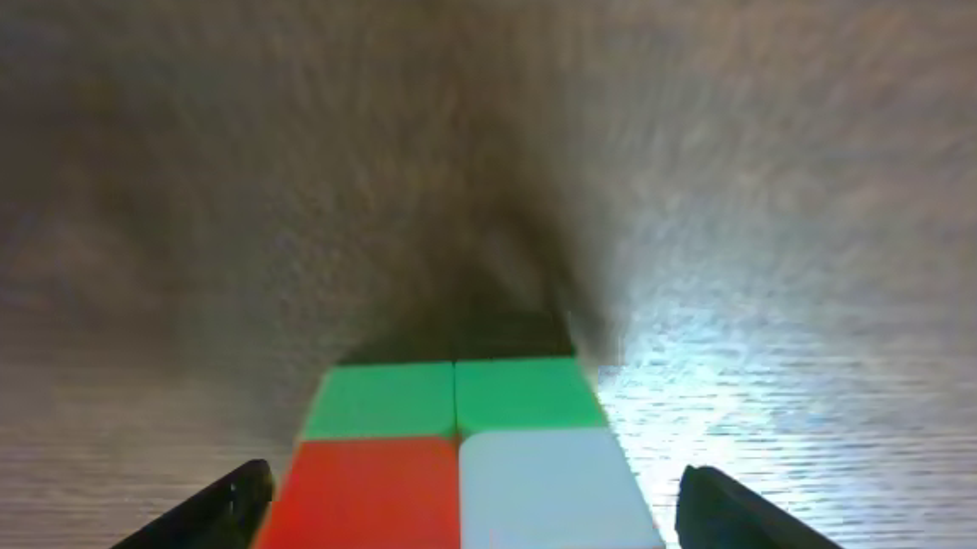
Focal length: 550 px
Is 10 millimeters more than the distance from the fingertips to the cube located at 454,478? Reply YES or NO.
NO
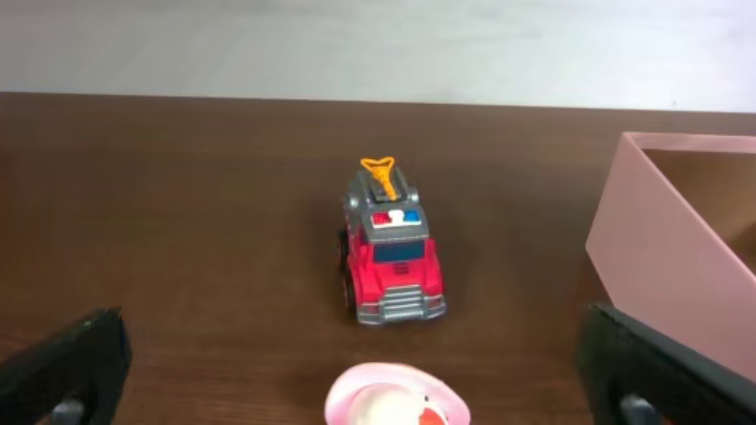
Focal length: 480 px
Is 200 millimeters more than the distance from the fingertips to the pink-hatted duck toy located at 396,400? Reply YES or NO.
YES
